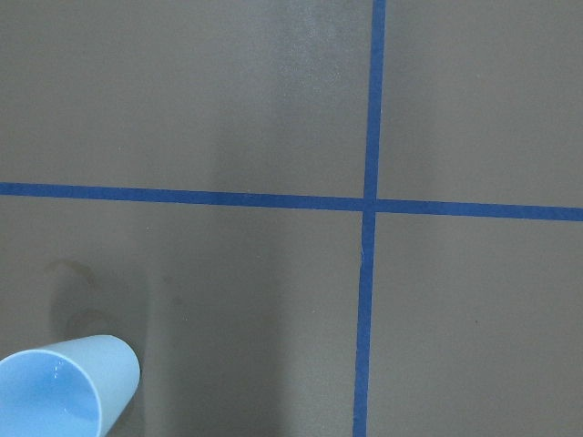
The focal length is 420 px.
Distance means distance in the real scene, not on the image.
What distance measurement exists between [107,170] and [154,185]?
3.9 centimetres

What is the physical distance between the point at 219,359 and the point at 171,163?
0.507 feet

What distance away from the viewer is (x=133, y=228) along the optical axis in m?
0.33

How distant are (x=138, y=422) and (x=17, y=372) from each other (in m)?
0.10

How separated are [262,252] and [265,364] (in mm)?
85

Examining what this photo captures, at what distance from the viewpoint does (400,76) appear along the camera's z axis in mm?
321

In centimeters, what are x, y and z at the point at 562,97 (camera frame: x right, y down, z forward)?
(20.5, -9.0, 31.7)

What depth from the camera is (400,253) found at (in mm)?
318

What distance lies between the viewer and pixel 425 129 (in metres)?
0.32

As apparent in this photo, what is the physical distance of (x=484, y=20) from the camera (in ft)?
1.05

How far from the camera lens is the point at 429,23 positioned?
32.2 centimetres

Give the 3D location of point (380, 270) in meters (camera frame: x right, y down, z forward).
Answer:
(0.067, 0.041, 0.318)

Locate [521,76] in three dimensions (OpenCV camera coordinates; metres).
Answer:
(0.175, -0.106, 0.319)

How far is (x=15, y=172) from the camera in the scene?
329 mm

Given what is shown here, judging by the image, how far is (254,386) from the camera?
0.32 m

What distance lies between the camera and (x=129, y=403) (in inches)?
12.69

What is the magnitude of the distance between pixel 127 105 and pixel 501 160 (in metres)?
0.29

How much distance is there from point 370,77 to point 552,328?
23.3cm
